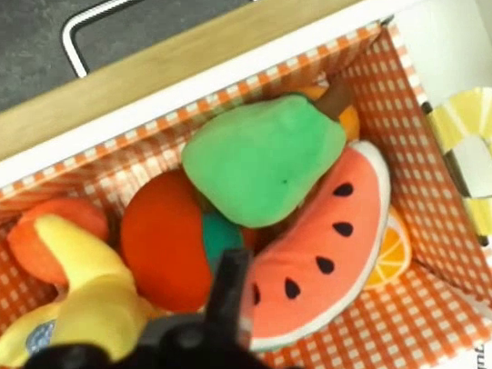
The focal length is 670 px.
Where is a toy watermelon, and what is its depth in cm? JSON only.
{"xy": [316, 264], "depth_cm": 34.7}
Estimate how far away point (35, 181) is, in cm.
32.0
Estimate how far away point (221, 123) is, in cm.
33.8
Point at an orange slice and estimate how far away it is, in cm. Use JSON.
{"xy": [392, 263], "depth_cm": 41.0}
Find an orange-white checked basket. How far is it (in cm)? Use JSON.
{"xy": [420, 319], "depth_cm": 38.9}
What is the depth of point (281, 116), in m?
0.33
